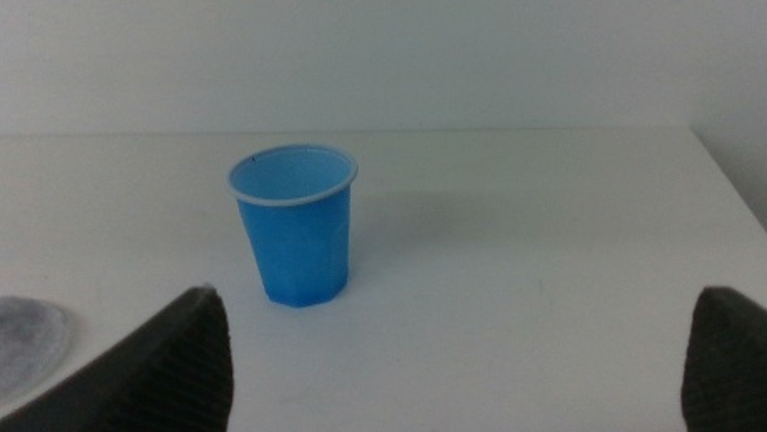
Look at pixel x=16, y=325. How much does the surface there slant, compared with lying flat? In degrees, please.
2 deg

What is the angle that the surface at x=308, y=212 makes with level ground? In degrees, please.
81 deg

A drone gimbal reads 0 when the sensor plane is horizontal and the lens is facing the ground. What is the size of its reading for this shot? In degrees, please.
60 deg

